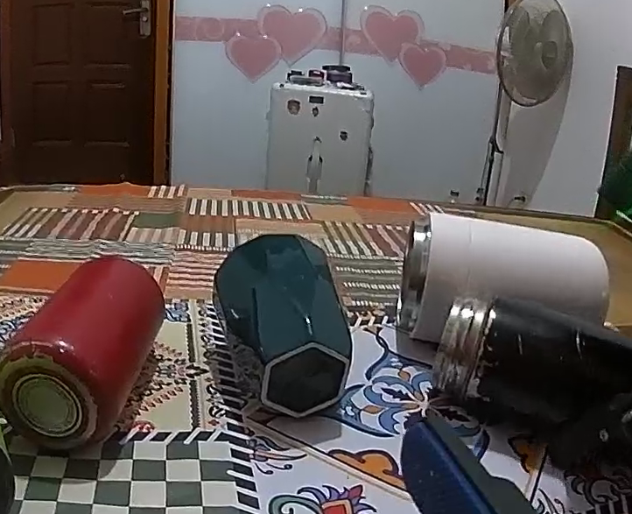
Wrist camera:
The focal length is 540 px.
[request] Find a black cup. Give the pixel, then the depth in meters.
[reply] (543, 360), 0.26 meters
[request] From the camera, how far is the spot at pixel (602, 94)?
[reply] 1.70 meters.
